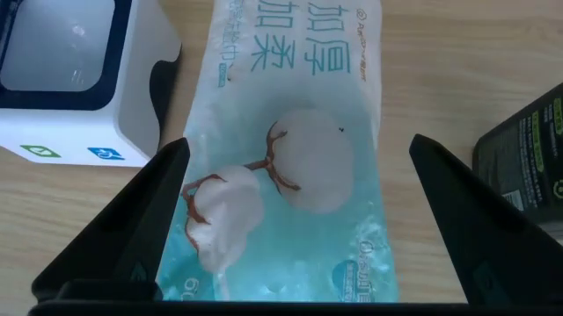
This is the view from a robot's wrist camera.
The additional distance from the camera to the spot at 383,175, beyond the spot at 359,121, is 71 mm.
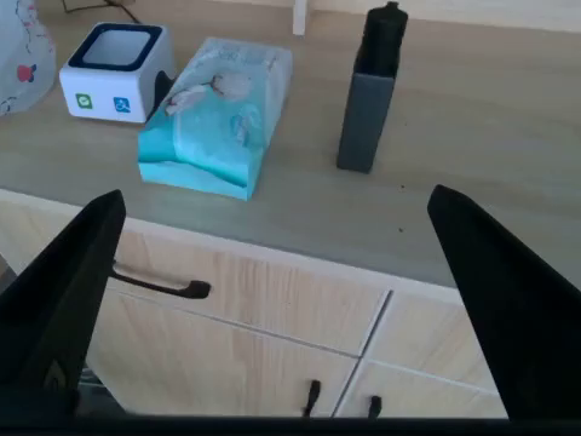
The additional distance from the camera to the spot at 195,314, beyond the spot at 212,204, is 59 mm.
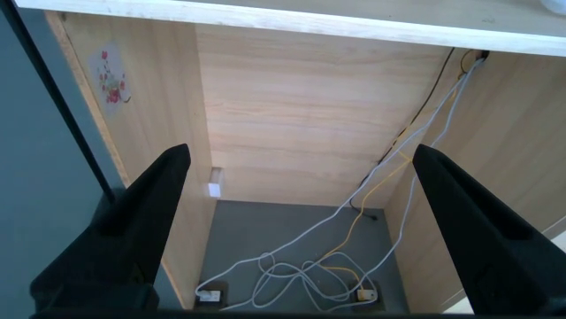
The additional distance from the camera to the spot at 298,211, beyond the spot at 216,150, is 206 mm.
